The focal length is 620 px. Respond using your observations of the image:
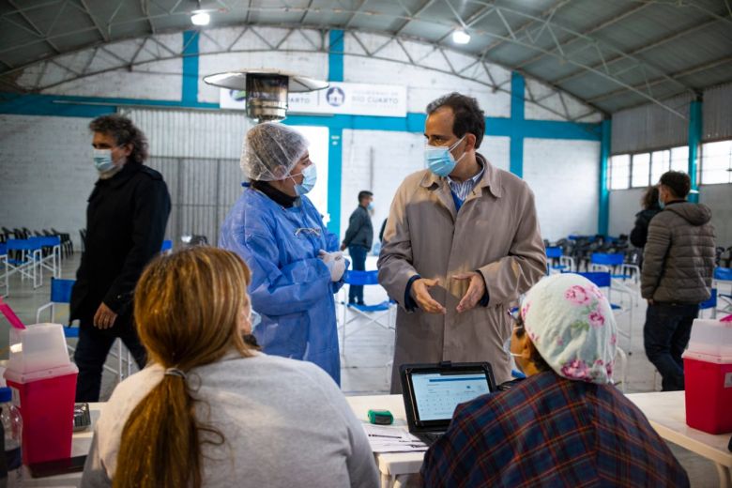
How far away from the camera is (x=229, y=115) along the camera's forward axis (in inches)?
598

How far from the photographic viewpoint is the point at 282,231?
84.4 inches

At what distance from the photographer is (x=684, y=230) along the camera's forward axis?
3.77 meters

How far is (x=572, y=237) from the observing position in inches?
647

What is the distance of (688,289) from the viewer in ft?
12.3

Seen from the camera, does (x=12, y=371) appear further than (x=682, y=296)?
No

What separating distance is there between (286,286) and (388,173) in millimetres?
13856

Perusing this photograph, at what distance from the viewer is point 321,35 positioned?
15312mm

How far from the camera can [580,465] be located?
43.3 inches

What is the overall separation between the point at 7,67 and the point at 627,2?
12.9 meters

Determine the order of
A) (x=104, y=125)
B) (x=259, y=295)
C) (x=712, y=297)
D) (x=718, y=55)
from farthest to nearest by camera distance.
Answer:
(x=718, y=55), (x=712, y=297), (x=104, y=125), (x=259, y=295)

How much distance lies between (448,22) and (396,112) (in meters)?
2.56

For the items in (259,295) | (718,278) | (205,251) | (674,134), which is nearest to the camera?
(205,251)

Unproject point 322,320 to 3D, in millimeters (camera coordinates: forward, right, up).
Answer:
(2197, -154, -269)

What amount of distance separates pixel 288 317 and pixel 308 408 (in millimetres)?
1125

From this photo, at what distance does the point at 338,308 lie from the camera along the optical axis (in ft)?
27.2

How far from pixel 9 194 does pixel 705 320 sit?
15765 millimetres

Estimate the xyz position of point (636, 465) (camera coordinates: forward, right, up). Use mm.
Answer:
(1113, 483, -396)

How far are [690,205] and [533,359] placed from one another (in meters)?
3.06

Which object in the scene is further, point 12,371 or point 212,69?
point 212,69

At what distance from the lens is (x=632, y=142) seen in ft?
51.8

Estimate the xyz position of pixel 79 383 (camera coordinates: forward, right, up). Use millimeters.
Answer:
(2727, -1253, -609)

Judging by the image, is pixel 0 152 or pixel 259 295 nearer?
pixel 259 295
